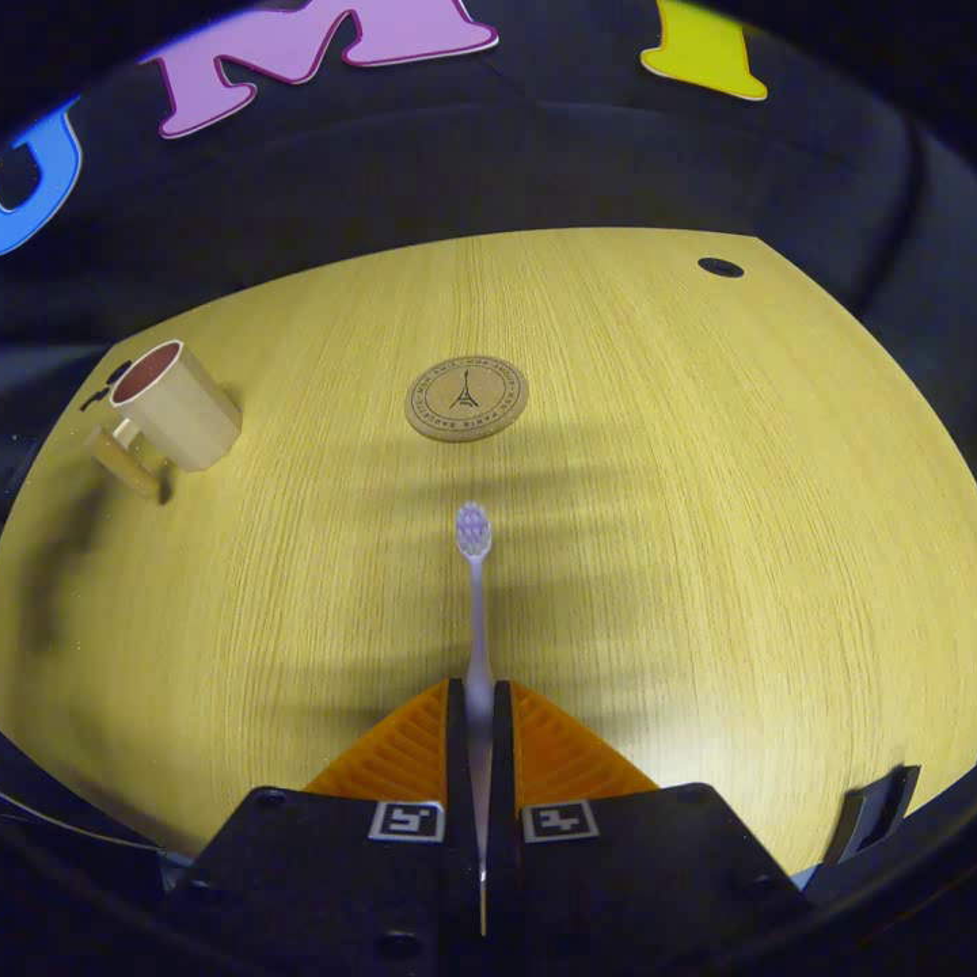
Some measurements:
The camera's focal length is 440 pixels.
Work out how far the toothbrush at 468,524 is from the round cork coaster at 468,391.
[A] 8.1 cm
[B] 14.1 cm
[B]
gripper aperture needed for the round cork coaster?
[A] 8.7 cm
[B] 2.4 cm
[C] 4.6 cm
[D] 16.5 cm
[A]
From where this photo was taken, how far away is the round cork coaster?
[A] 18.3 cm
[B] 31.0 cm
[B]
